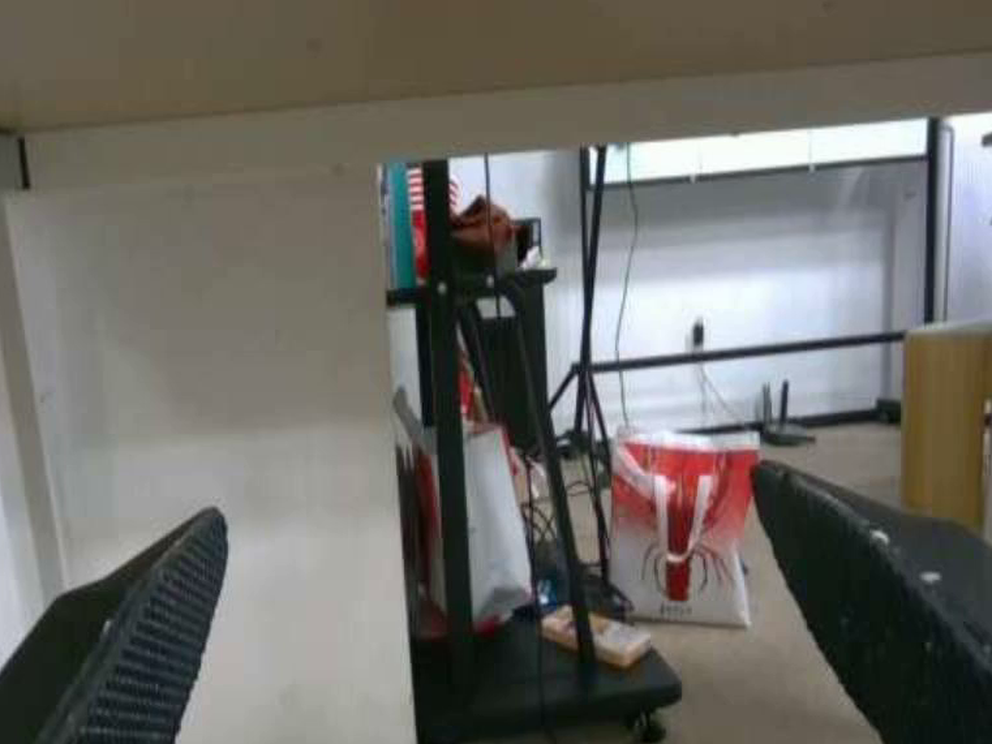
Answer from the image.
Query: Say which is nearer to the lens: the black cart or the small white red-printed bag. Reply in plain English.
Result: The black cart is nearer the lens.
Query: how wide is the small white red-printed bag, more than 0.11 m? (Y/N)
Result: Y
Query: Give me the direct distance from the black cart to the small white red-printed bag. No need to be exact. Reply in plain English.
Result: approx 0.4 m
